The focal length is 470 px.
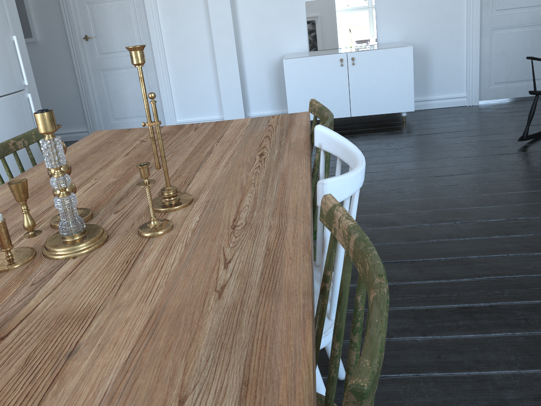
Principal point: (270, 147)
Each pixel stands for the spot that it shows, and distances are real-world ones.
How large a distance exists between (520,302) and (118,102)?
4.55 metres

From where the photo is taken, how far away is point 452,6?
184 inches

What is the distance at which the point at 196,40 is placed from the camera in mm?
4962

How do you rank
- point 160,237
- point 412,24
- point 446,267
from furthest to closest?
1. point 412,24
2. point 446,267
3. point 160,237

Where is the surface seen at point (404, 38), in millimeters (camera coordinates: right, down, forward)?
(1385, -1119, 4793)

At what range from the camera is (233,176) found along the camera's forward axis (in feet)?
4.47

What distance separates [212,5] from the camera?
4.66 meters

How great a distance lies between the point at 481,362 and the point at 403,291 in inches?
17.7

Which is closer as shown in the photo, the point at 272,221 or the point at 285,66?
the point at 272,221

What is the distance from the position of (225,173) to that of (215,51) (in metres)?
3.57

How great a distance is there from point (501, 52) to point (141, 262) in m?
4.84

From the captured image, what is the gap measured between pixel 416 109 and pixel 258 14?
76.8 inches

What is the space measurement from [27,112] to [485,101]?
4.42 metres

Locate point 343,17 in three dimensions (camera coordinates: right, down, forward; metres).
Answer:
(0.75, -1.33, 4.76)

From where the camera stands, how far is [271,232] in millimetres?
984

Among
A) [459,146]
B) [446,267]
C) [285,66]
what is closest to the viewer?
[446,267]

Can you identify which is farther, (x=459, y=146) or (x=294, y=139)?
(x=459, y=146)

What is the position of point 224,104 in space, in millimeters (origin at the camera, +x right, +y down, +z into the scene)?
(-490, -451, 4935)

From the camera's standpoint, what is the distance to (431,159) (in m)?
3.44

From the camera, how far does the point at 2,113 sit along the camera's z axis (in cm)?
321

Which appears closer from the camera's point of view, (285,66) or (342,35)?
(285,66)

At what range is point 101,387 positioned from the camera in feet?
2.01

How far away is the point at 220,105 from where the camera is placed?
5148 mm
